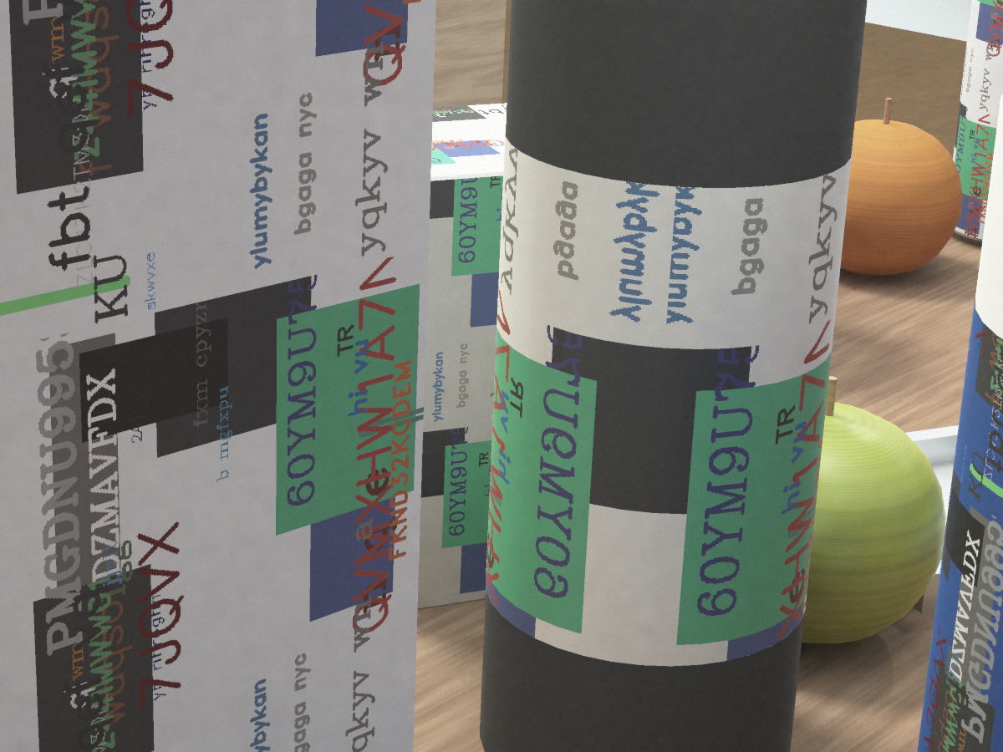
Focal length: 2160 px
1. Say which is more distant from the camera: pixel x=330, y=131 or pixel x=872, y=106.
pixel x=872, y=106
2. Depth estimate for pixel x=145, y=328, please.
29.2 cm
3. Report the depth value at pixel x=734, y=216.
44.4 cm
